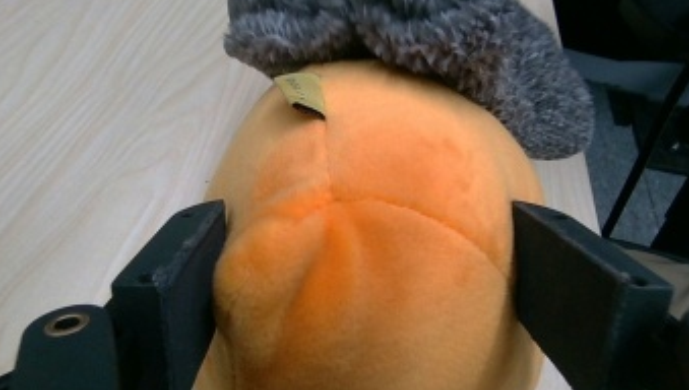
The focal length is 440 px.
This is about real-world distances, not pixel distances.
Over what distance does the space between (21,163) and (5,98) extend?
0.063 m

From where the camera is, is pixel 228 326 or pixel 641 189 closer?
pixel 228 326

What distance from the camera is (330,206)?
0.079 meters

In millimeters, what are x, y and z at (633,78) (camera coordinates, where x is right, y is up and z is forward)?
(855, 346, 1338)

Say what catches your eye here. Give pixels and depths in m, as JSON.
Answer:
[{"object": "small tan tag", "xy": [303, 90], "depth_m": 0.092}]

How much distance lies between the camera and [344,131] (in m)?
0.086

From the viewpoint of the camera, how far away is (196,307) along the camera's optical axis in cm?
7.6

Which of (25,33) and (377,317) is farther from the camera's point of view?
(25,33)

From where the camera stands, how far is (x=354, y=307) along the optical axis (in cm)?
7.5

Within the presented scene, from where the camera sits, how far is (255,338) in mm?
76

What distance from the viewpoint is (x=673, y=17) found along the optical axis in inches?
11.55

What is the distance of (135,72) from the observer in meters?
0.287

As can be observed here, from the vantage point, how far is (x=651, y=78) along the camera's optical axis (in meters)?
1.318

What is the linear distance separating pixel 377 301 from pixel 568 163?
226mm

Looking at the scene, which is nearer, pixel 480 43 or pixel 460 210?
pixel 460 210

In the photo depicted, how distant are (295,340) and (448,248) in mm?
31

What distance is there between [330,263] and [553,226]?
4.2 centimetres

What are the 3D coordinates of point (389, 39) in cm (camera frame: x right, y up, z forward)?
(1.2, 4.1, 11.6)
